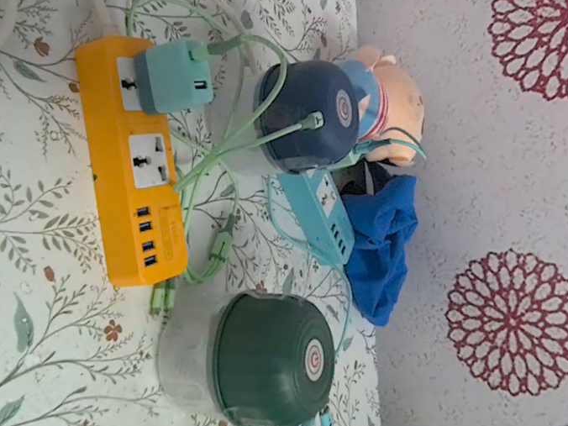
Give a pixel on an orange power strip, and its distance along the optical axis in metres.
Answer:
(130, 170), 0.366 metres

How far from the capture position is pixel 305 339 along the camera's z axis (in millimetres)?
381

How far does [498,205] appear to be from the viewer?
0.737 m

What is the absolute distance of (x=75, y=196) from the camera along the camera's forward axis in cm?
36.3

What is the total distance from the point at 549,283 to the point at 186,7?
21.12 inches

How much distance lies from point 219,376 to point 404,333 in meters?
0.468

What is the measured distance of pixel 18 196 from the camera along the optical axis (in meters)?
0.332

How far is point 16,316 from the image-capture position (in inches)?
12.91

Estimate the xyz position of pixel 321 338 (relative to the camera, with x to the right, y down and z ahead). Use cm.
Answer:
(2.6, 8.0, 40.0)

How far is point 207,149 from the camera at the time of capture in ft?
1.534

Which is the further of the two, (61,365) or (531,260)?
(531,260)

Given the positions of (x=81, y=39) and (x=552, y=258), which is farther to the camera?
(x=552, y=258)

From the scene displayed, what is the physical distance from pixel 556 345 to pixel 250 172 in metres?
0.455

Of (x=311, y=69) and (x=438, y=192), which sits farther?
(x=438, y=192)

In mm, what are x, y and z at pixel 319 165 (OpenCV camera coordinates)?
(29, -38, 468)

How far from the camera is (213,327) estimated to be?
1.297 ft

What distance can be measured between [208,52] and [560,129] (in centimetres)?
53.2

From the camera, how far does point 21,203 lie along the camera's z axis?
33.3cm
